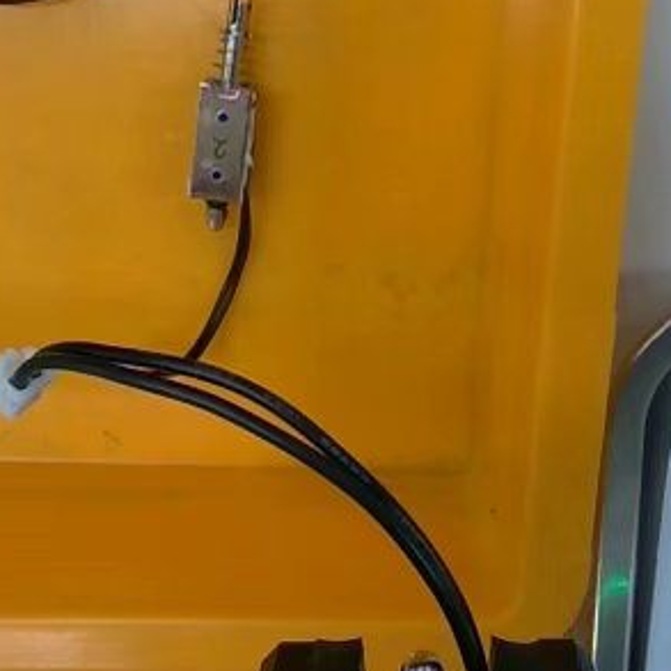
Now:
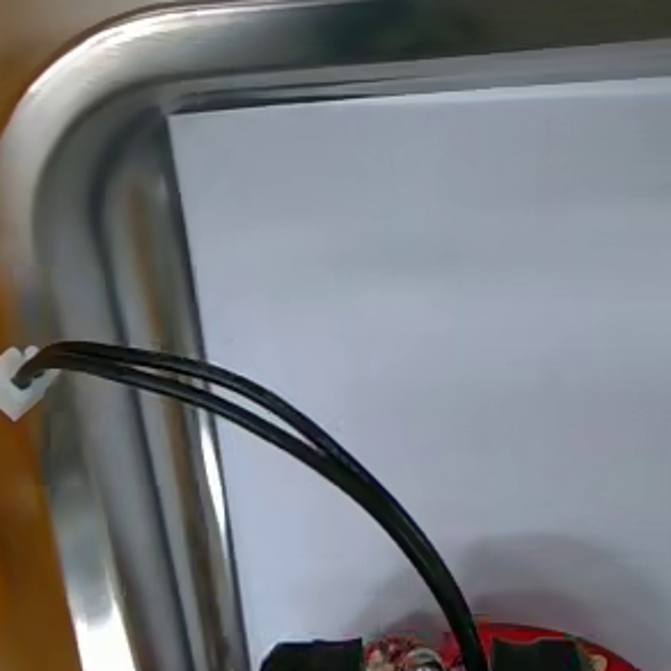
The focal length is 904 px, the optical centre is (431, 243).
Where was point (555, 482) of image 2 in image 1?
out of view
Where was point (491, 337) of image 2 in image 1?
out of view
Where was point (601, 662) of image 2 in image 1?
out of view
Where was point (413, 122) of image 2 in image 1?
out of view
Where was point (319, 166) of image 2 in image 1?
out of view
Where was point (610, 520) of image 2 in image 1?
out of view
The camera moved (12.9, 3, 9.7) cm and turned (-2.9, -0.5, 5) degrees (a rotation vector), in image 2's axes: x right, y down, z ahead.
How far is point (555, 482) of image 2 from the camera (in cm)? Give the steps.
Same point in image 1: out of view, so can't triangulate
Depth by eye ≈ 20.5 cm
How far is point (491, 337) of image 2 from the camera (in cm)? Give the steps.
Same point in image 1: out of view, so can't triangulate
Depth by eye ≈ 19.3 cm
